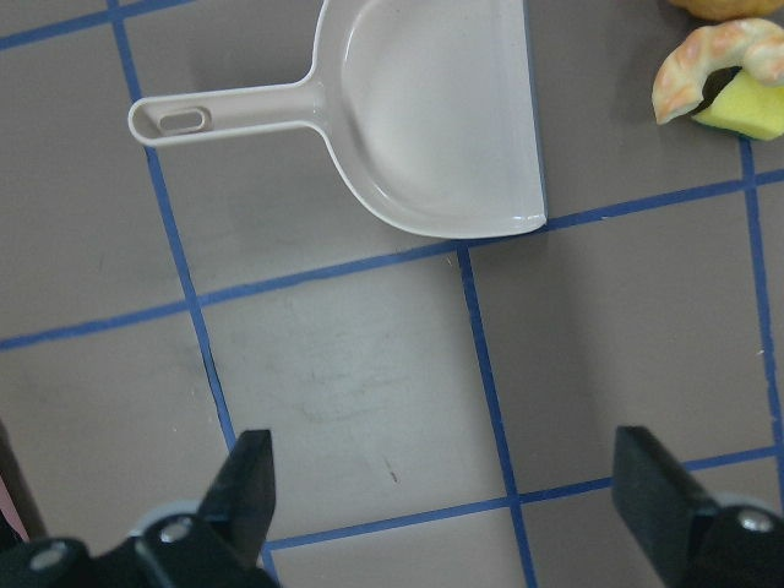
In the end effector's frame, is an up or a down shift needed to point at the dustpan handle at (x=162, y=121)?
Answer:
up
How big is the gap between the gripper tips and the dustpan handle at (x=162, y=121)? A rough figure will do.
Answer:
0.33 meters
